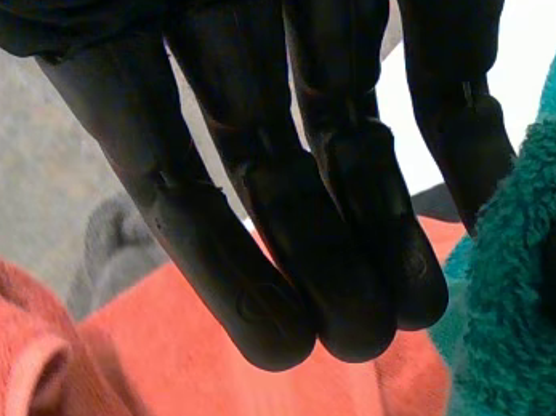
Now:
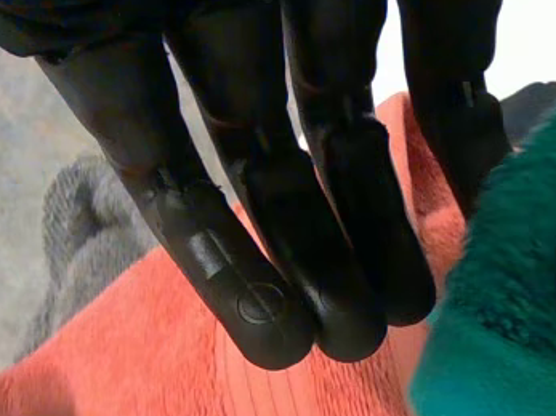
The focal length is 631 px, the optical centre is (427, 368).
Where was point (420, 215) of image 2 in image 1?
hidden
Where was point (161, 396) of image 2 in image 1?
[185, 346]
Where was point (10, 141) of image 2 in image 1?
[22, 175]
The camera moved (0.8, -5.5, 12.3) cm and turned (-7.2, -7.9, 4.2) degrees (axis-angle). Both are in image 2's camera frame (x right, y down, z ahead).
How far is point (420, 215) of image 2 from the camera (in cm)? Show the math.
Match in image 1: hidden, so can't triangulate
Depth by eye ≈ 21.2 cm
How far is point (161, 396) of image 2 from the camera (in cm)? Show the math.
Match in image 1: (185, 346)
Lens distortion: small
Corrected for the turn = (185, 346) rotated by (7.2, 7.9, -4.2) degrees = (275, 283)
Shift in x = 275 - 161 = 114 px
Pixels from centre = 275 - 427 = -152 px
Depth = (focal length * move right - pixels from centre * move ahead) / shift = (631 * 0.8 - (-152) * 12.3) / 114 = (504.8 - (-1869.6)) / 114 = 2374.4 / 114 = 20.8 cm
